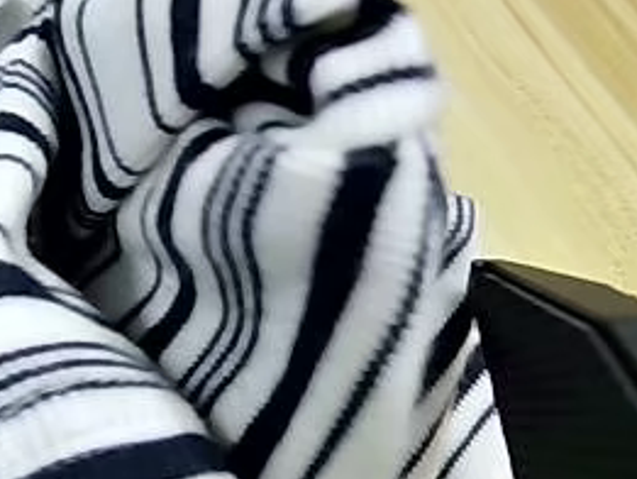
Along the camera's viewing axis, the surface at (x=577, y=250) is 6 inches out.
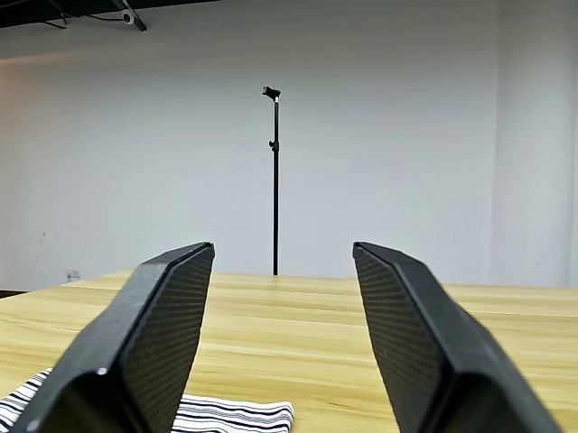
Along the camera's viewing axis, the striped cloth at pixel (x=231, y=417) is 11 inches out.
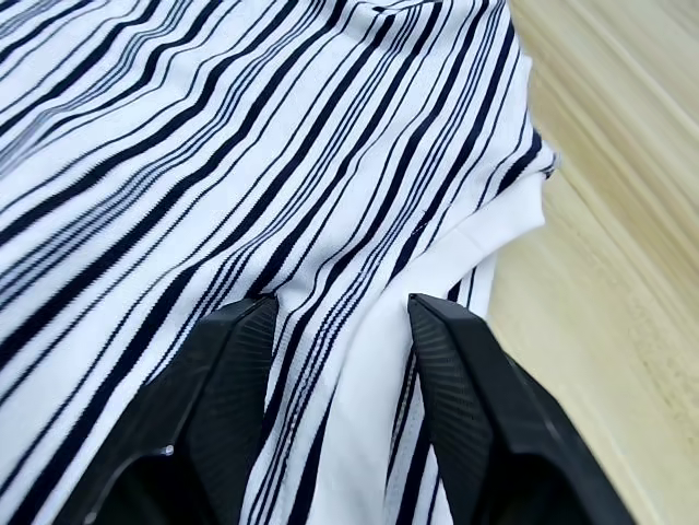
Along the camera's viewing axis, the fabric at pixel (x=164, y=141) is 4 inches out.
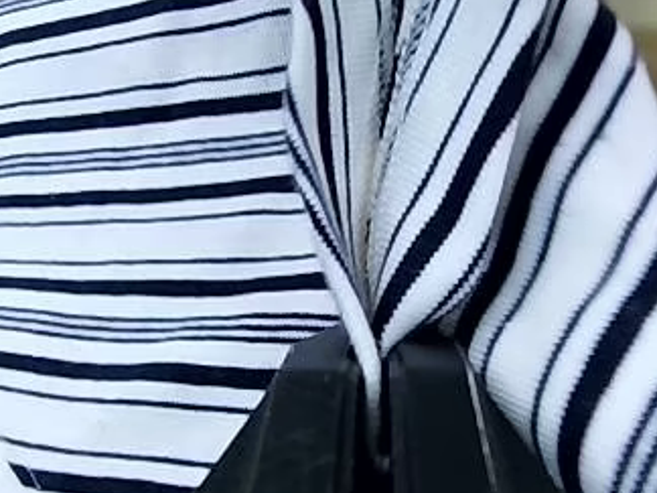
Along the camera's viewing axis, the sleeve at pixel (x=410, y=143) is 4 inches out.
